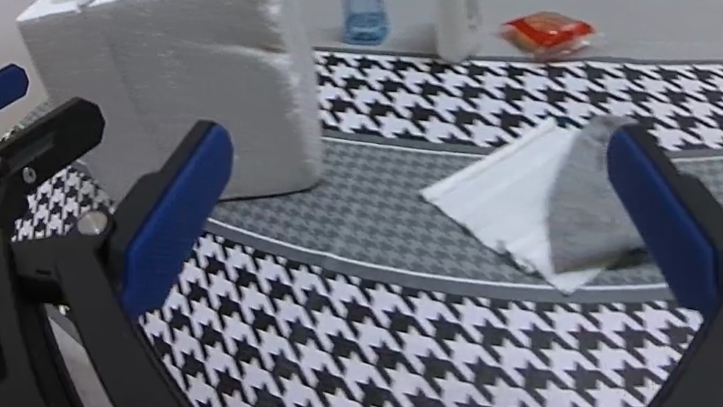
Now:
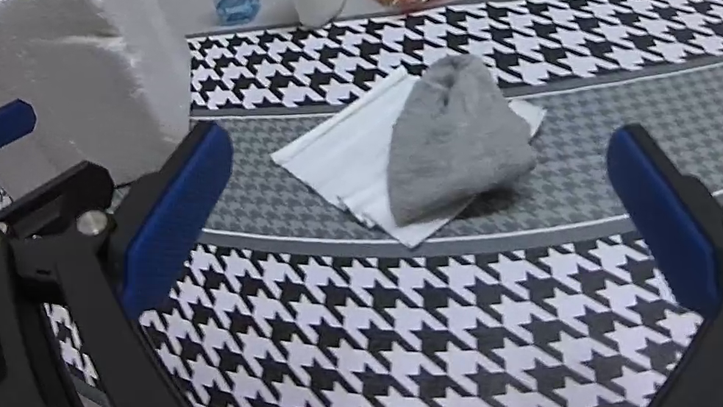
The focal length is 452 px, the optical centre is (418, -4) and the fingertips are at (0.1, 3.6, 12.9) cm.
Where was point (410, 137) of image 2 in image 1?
[574, 190]
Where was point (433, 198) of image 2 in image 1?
[597, 251]
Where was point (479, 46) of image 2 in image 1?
[620, 106]
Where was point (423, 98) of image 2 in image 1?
[582, 153]
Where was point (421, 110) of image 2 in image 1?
[581, 164]
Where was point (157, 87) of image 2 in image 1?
[306, 107]
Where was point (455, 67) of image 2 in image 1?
[609, 127]
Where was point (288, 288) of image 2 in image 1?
[443, 327]
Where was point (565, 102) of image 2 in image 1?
[698, 169]
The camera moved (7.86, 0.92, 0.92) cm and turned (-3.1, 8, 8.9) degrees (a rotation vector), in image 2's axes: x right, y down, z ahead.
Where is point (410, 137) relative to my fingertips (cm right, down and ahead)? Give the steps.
In image 1: (574, 190)
Lens distortion: too large to triangulate
Estimated depth ≈ 24.7 cm
Right of the camera ≈ -0.5 cm
Down from the camera ≈ 8.0 cm
From the fingertips = (right, down, depth) - fingertips = (-0.5, 8.0, 24.7) - (0.1, 3.6, 12.9) = (-0.6, 4.4, 11.8) cm
Between the fingers? no
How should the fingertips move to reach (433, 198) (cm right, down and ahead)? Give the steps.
In image 1: (597, 251)
Lens distortion: too large to triangulate
Estimated depth ≈ 21.1 cm
Right of the camera ≈ 0.7 cm
Down from the camera ≈ 10.2 cm
From the fingertips = (right, down, depth) - fingertips = (0.7, 10.2, 21.1) - (0.1, 3.6, 12.9) = (0.6, 6.6, 8.2) cm
Between the fingers? no
